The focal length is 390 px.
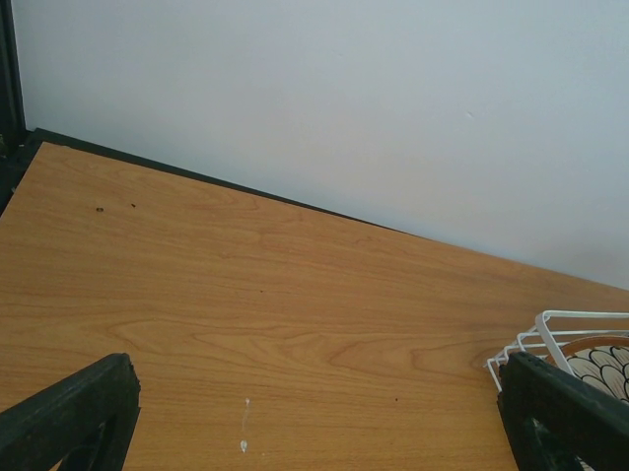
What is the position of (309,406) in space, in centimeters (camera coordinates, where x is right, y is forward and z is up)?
(-0.5, 34.6, -15.4)

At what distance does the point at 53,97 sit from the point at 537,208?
65.3cm

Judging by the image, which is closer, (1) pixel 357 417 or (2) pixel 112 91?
(1) pixel 357 417

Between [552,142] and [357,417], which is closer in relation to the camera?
[357,417]

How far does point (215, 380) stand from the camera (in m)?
0.32

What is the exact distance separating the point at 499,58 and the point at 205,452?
0.46 metres

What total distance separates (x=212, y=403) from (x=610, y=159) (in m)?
0.58

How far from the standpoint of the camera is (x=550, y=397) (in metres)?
0.07

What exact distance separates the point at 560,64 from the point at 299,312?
38.5 cm

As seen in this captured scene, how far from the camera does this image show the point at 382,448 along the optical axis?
353 mm

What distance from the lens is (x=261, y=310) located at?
1.272 ft

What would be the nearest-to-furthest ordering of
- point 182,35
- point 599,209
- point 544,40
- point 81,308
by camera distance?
1. point 81,308
2. point 182,35
3. point 544,40
4. point 599,209

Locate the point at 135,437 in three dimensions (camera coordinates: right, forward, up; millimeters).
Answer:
(-129, 273, -145)

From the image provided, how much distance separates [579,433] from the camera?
0.07m

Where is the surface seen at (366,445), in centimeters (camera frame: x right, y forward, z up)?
(4.7, 34.7, -19.1)

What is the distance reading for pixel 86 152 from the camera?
432 mm

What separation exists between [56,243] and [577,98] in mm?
568

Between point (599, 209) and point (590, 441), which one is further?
point (599, 209)

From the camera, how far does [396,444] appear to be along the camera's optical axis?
361mm

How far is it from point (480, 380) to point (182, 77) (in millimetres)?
479

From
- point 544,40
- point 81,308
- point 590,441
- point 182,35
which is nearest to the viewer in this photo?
point 590,441

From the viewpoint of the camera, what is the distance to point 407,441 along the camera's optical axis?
0.37 meters

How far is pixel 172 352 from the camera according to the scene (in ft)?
1.06
